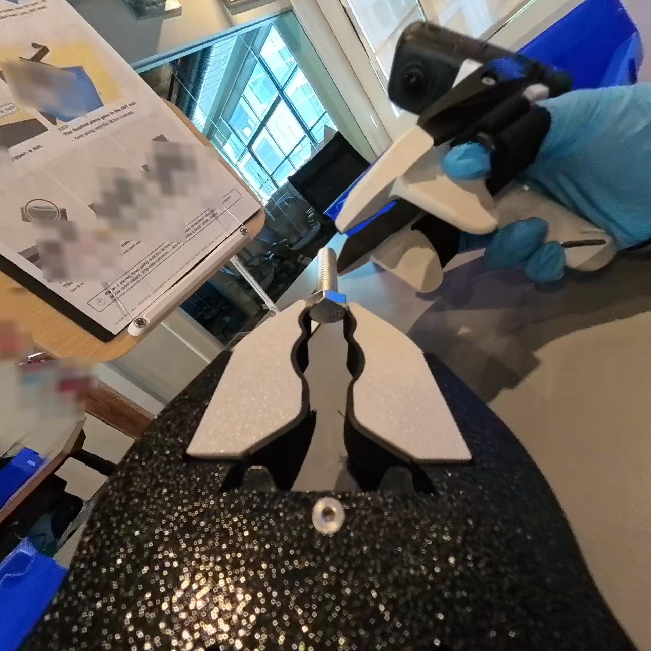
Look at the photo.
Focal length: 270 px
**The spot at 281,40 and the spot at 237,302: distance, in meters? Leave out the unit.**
3.665

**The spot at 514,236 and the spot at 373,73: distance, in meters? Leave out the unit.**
4.666

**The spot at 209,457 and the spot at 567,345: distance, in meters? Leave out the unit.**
0.186

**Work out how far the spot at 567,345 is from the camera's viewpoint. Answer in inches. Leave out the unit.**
6.0

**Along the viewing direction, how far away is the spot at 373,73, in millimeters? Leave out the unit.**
3512

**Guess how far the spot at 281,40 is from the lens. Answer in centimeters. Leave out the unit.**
376.7

